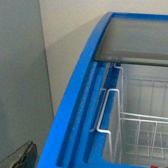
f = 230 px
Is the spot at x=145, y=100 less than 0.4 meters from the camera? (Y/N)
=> N
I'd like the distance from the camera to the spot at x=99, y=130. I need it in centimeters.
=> Roughly 32.7 centimeters.
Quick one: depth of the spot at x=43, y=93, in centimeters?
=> It's about 84.9 centimeters away.
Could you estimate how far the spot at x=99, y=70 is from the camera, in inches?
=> I'd estimate 16.4 inches.
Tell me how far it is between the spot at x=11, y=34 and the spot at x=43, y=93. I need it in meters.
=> 0.277 meters
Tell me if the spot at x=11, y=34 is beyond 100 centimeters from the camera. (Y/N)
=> N
